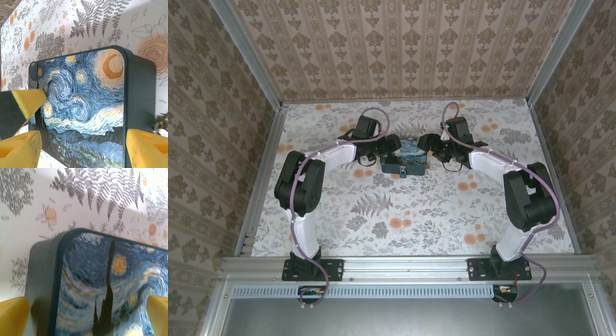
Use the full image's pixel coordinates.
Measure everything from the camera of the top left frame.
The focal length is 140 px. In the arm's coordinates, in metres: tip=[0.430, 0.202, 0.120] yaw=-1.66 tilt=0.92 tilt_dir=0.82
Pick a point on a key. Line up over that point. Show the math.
Key: at (164, 120)
Going straight down, the gripper lands at: (109, 127)
Error right in the image ≈ 0.020 m
Error up in the image ≈ -0.002 m
Image right, in the arm's axes = (cos(yaw), sin(yaw)) = (cos(-1.66), sin(-1.66)) = (-0.089, -0.996)
Image up, in the arm's axes = (-sin(yaw), cos(yaw)) = (0.996, -0.089)
Move = error right × image right + error up × image up = 0.020 × (-0.089, -0.996) + (-0.002) × (0.996, -0.089) = (-0.004, -0.020) m
Goal = tip + move = (0.430, 0.202) + (-0.004, -0.020) = (0.426, 0.182) m
Distance to move = √((-0.004)² + (-0.020)²) = 0.02040 m
Lined up already (within 0.02 m)? 0.02040 ≥ 0.02, so no
